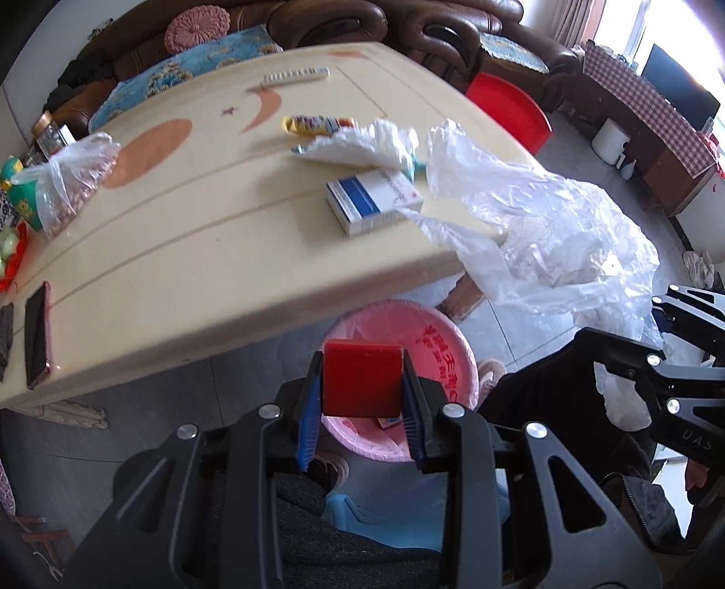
the pink-lined bin seen at (439, 355) distance to camera: 514mm.
dist the pink-lined bin seen at (439, 355) to the table seen at (204, 253): 437mm.
range to pixel (397, 413): 101mm.
the table seen at (204, 253) distance from lens: 261mm.
closer: pixel (277, 143) or the small red box seen at (363, 378): The small red box seen at (363, 378).
